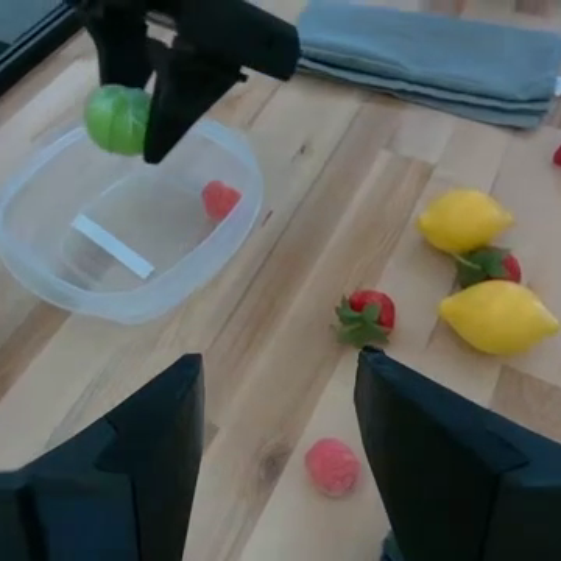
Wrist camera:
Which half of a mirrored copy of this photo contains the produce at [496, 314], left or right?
left
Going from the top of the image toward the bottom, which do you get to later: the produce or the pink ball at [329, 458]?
the pink ball
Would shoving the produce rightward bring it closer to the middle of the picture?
no
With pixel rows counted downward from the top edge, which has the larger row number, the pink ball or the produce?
the pink ball
